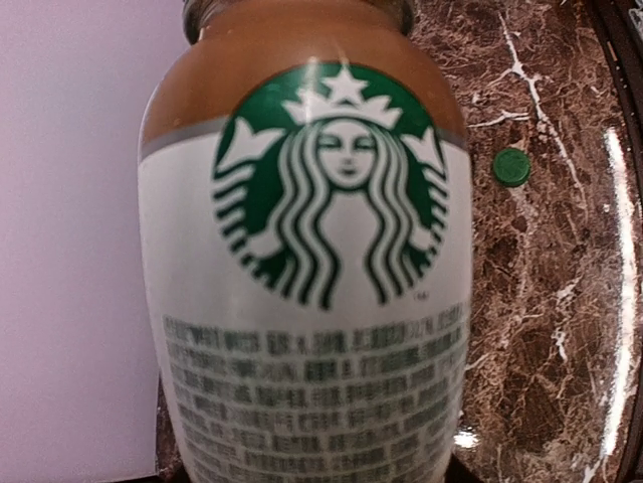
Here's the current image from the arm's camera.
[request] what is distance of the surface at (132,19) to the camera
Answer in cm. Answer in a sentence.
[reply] The z-distance from the camera to the surface at (132,19) is 54.6 cm.
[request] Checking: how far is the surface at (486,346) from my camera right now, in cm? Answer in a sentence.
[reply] The distance from the camera to the surface at (486,346) is 28.7 cm.
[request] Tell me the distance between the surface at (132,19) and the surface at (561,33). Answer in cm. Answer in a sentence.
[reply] The direct distance between the surface at (132,19) and the surface at (561,33) works out to 75.5 cm.
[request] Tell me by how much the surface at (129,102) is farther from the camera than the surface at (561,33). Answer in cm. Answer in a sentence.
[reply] Relative to the surface at (561,33), the surface at (129,102) is further back by 28.3 cm.
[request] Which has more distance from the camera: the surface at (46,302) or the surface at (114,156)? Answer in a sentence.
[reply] Of the pair the surface at (114,156) and the surface at (46,302), the one farther out is the surface at (114,156).
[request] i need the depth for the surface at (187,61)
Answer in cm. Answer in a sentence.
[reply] The surface at (187,61) lies at roughly 5.1 cm from the camera.
